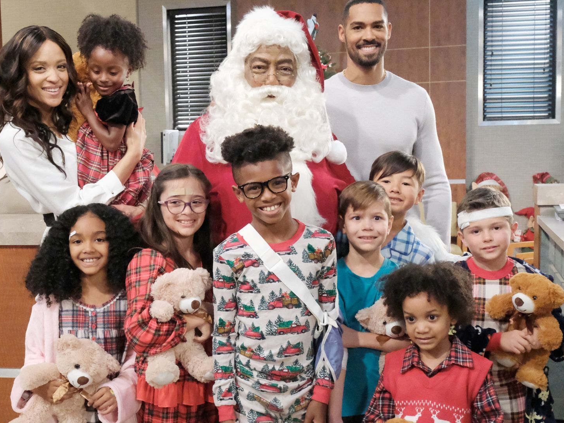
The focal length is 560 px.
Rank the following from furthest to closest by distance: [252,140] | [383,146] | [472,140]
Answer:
[472,140], [383,146], [252,140]

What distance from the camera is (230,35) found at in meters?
7.27

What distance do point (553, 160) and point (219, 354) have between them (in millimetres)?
6277

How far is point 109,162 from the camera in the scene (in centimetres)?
217

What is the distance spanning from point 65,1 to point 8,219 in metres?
5.73

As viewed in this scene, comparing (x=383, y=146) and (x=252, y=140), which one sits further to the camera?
(x=383, y=146)

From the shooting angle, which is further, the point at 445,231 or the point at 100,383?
the point at 445,231

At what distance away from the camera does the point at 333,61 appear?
6841 mm

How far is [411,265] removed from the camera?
1.79m

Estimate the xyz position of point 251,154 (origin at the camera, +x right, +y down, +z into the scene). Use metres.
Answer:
(-0.09, -0.18, 1.71)

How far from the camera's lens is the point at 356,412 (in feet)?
6.53

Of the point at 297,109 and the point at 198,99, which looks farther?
the point at 198,99

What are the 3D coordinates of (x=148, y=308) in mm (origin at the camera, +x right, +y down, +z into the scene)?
(-428, 309, 1796)

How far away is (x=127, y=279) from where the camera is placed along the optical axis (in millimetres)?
1894

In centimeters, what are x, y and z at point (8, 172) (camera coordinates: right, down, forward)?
(-96, -14, 198)

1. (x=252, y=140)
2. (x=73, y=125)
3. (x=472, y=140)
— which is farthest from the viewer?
(x=472, y=140)

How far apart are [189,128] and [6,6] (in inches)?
254

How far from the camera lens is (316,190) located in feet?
7.05

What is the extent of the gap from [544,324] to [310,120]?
1.10 m

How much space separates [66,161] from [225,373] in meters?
0.96

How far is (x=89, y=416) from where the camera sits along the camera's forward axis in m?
1.89

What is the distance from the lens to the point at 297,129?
218 centimetres

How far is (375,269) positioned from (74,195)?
1099 mm
